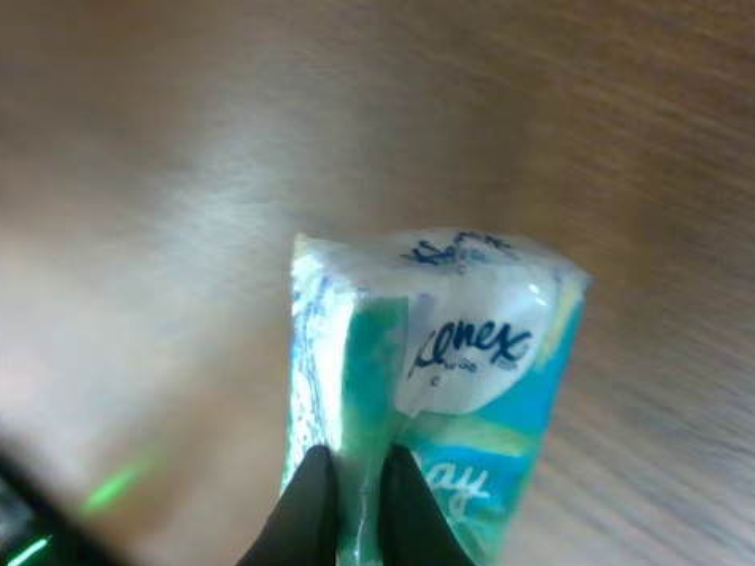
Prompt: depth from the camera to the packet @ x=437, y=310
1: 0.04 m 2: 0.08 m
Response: 2: 0.08 m

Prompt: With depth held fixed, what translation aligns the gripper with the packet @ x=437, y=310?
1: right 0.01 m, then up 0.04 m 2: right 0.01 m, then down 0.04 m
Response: 1: right 0.01 m, then up 0.04 m

